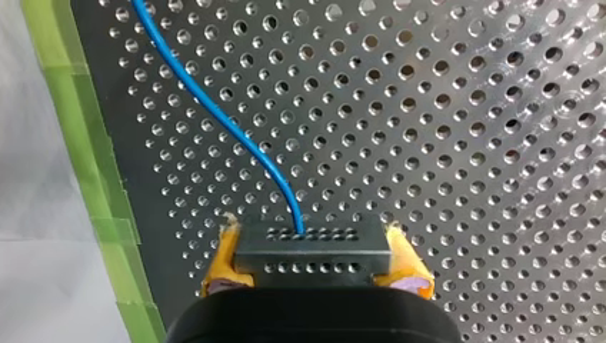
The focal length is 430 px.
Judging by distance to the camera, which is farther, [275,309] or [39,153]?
[39,153]

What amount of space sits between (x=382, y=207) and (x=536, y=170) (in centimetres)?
10.0

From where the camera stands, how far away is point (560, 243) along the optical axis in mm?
289

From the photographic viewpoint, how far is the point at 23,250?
1.371 feet

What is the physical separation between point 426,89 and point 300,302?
0.216 meters

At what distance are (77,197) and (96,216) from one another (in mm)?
22

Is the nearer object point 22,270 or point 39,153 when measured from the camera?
point 39,153

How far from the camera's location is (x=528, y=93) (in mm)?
254

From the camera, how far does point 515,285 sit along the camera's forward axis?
310mm

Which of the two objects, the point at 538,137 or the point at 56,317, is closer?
the point at 538,137

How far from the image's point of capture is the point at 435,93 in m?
0.265

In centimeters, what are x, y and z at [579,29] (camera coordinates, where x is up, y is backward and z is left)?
(8.4, -23.4, -15.0)

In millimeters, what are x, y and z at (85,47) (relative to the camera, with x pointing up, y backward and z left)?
(95, -303, 154)

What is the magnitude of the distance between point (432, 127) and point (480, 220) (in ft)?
0.246

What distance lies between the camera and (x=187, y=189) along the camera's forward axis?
0.338 meters

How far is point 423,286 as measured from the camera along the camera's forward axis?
112 millimetres

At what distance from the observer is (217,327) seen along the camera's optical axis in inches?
2.99

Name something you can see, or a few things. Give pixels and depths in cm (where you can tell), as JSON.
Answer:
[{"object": "connector", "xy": [312, 247], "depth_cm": 11.2}, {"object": "cable", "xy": [236, 135]}]
